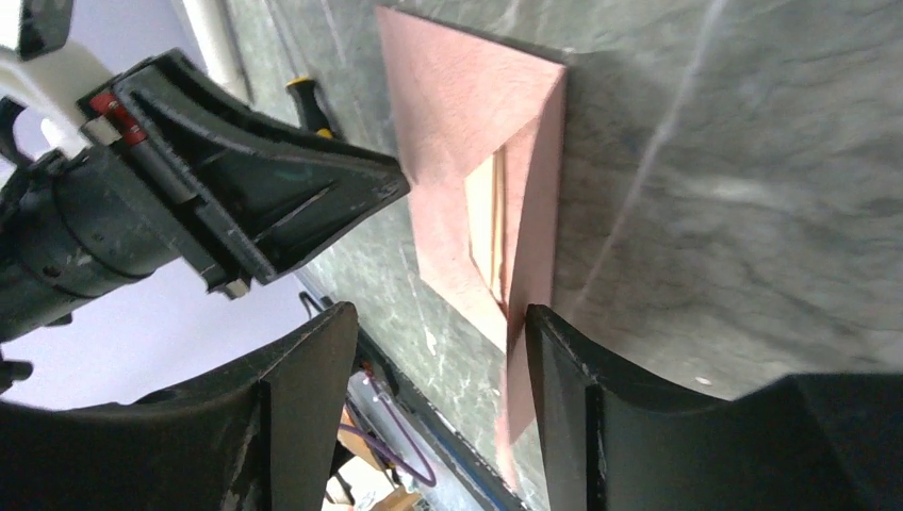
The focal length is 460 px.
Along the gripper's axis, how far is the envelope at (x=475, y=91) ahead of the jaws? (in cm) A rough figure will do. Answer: 7 centimetres
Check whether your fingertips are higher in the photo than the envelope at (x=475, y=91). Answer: No
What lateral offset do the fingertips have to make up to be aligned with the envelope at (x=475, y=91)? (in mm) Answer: Right by 11 millimetres
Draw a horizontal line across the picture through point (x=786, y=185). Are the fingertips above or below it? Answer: Below
